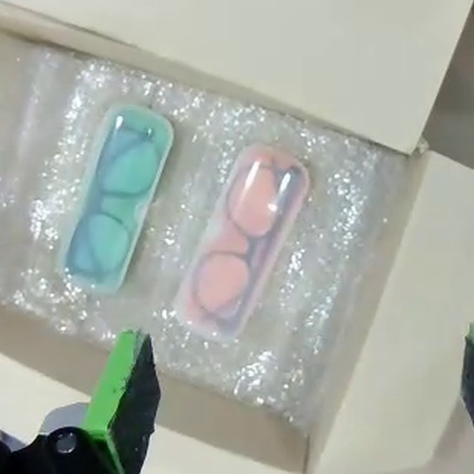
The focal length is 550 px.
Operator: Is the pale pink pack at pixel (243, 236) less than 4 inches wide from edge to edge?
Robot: Yes
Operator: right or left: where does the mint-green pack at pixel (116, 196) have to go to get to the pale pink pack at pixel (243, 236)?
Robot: right
